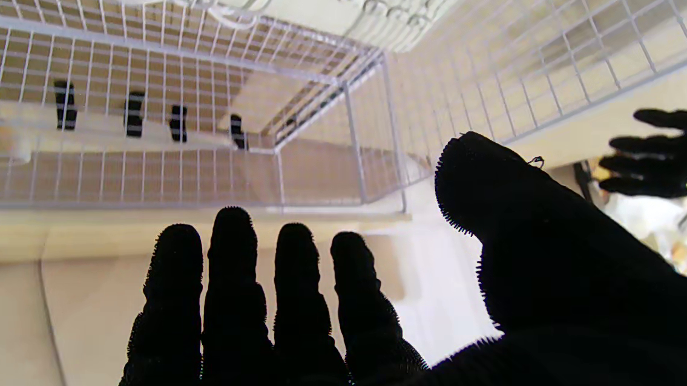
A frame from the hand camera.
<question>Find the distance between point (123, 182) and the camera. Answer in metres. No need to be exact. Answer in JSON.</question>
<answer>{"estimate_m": 0.40}</answer>
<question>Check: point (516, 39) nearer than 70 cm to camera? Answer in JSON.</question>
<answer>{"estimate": true}</answer>
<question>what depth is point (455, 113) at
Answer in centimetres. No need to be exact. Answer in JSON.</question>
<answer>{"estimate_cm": 53}</answer>
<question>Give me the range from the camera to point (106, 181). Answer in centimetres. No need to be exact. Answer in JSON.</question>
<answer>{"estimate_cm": 39}</answer>
